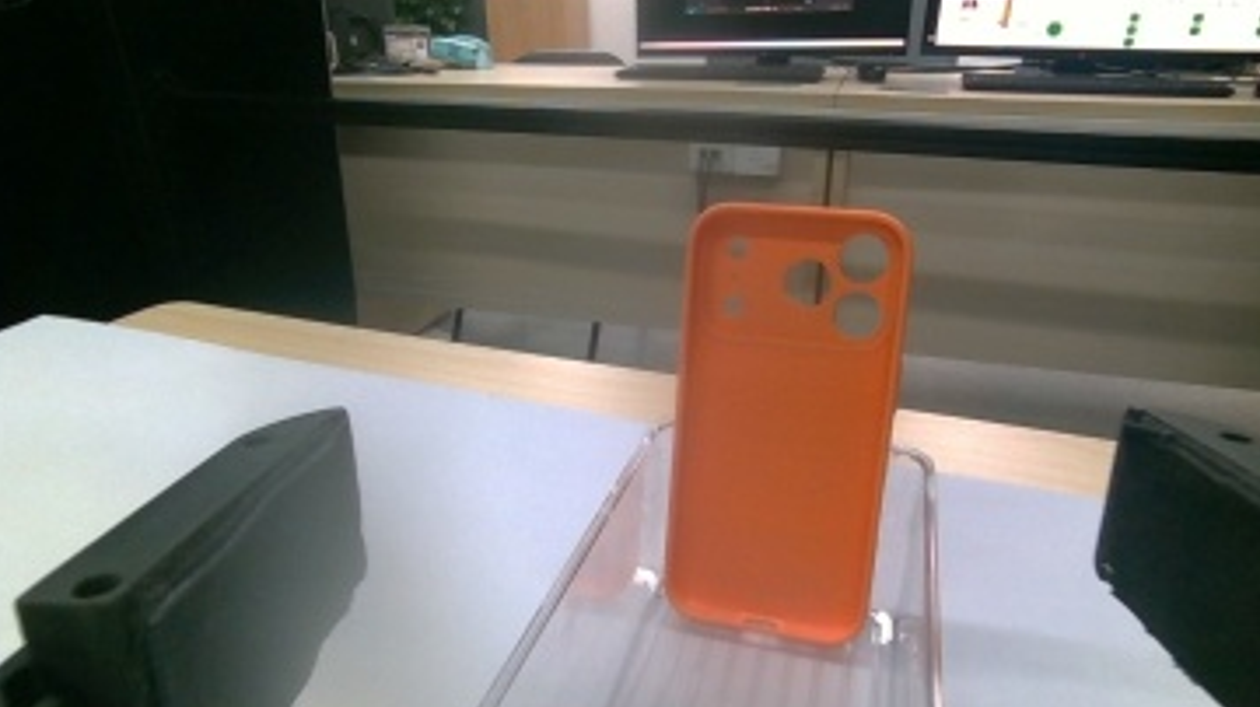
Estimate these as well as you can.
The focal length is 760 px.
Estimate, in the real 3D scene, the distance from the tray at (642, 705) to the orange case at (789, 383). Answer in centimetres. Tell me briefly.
Going straight from the tray at (642, 705) to the orange case at (789, 383) covers 12.0 cm.

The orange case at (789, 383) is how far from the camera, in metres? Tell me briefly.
The orange case at (789, 383) sits 0.268 m from the camera.

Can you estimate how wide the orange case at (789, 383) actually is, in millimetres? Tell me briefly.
To fit around the orange case at (789, 383), the fingers should spread 74 mm.

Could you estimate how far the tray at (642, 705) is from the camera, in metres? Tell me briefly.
Seen from the camera, the tray at (642, 705) lies at a depth of 0.253 m.

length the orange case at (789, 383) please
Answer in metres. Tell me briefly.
From one end to the other, the orange case at (789, 383) is roughly 0.153 m.

